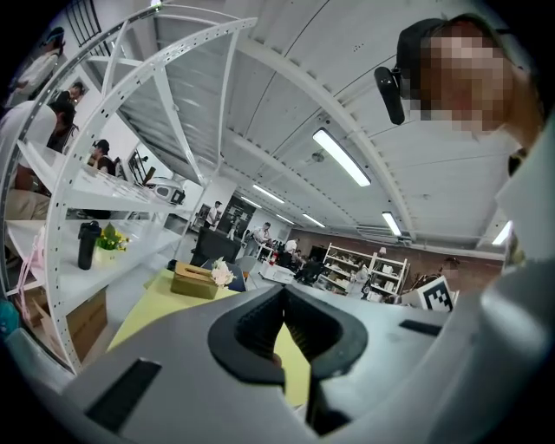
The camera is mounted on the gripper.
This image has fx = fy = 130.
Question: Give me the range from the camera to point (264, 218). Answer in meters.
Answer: 5.103 meters

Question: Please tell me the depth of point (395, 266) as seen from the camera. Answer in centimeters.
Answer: 317.8 centimeters

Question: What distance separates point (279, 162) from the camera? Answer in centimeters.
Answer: 303.5 centimeters

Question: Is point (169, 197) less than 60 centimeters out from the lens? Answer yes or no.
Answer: No

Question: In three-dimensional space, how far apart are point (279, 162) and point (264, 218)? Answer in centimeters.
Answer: 254.5 centimeters

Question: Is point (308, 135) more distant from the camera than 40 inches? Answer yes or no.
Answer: Yes

